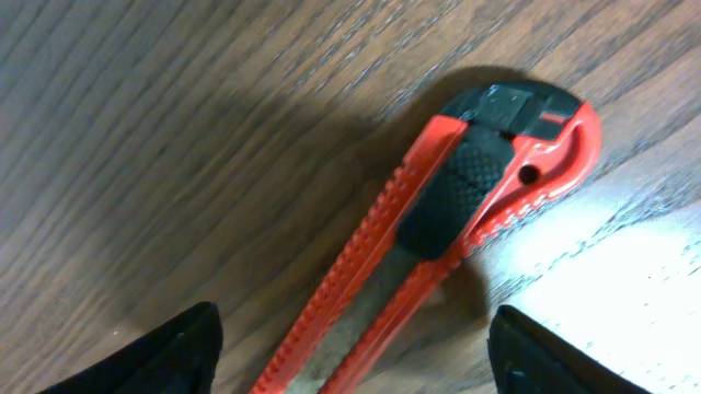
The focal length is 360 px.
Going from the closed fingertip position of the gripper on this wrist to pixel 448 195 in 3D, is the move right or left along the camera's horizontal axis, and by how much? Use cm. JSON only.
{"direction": "right", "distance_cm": 2.3}

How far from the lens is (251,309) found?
0.365ft

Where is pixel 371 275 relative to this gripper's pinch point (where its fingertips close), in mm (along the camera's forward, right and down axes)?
(7, 6, -11)

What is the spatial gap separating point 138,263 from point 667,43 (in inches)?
6.25

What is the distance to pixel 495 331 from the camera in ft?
0.303

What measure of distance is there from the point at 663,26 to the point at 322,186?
0.092 meters

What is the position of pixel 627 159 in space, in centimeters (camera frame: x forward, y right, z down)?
(9.0, 7.0, -1.0)

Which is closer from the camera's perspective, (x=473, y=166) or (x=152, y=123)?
(x=473, y=166)

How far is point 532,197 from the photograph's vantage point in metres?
0.085

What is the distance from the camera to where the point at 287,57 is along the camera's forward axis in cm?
9.7

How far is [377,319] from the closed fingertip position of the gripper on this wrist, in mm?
9

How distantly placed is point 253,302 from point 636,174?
0.370 ft

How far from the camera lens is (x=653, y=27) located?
84mm

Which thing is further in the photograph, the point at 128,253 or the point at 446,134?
the point at 128,253

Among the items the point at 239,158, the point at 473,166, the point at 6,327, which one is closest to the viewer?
the point at 473,166

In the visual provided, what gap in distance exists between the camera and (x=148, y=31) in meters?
0.101

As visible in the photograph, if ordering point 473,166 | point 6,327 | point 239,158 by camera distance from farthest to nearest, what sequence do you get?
point 6,327
point 239,158
point 473,166

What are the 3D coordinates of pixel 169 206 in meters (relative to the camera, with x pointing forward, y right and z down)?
(0.109, -0.057, 0.003)

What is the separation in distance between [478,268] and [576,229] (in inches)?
1.09

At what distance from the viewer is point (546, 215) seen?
95 millimetres

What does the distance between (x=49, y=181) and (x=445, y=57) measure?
12.7 centimetres

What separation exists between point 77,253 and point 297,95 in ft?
0.299

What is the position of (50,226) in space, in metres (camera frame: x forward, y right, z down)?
(0.116, -0.100, 0.009)

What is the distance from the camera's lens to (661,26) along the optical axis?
8.4 centimetres

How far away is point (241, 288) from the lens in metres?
0.111

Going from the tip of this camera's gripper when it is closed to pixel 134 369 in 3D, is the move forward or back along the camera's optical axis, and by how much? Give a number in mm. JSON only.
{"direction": "back", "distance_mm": 33}

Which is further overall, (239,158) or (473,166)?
(239,158)
